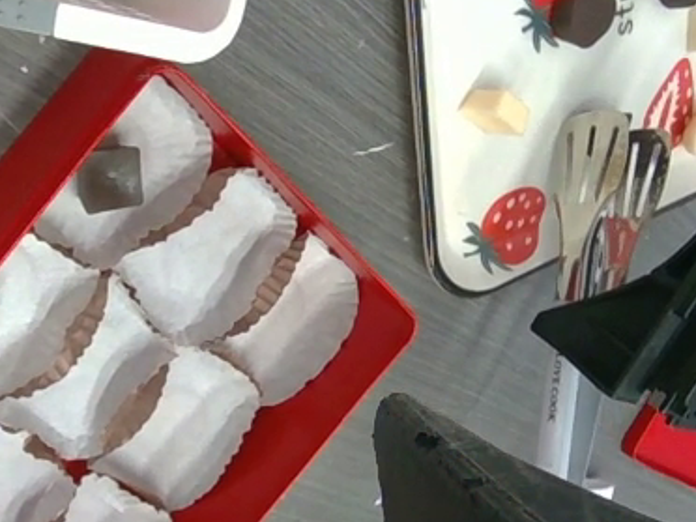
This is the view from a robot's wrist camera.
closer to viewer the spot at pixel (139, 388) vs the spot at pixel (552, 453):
the spot at pixel (139, 388)
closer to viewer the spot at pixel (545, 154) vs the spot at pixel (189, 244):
the spot at pixel (189, 244)
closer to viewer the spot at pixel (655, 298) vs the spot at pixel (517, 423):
the spot at pixel (655, 298)
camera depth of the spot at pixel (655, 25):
21 in
